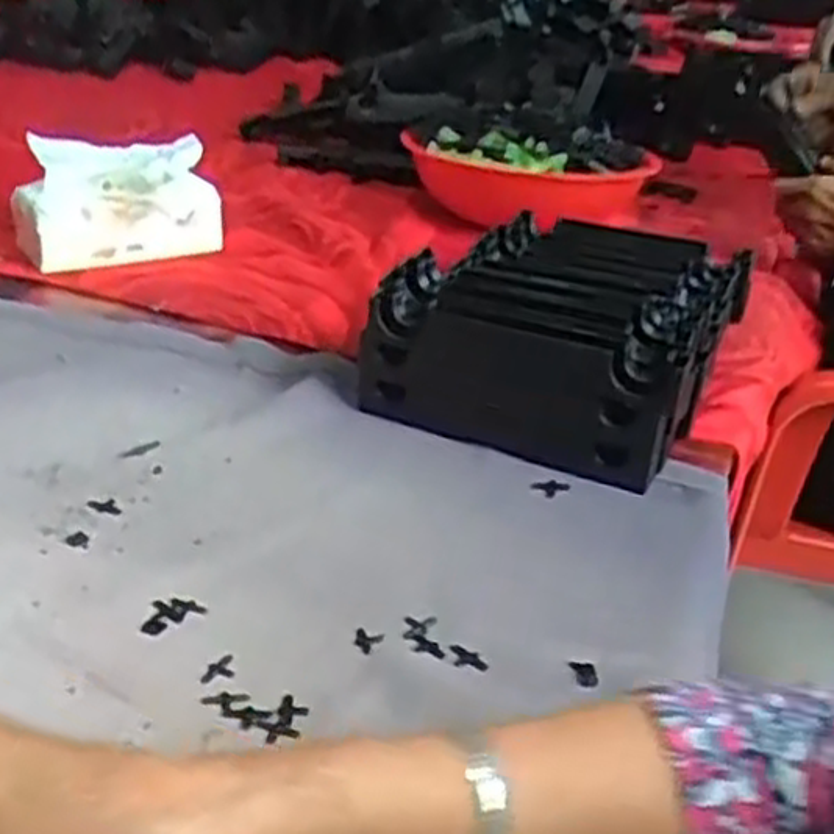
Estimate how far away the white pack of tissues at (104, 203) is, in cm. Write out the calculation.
Edges: (10, 203), (223, 203)
True span ≈ 18.6 cm
Span in the image = 223 - 10 = 213 px
Focal length ≈ 1120 px
Distance from the camera = focal length · true span / span in the image = 1120 · 18.6 / 213 = 97.8 cm
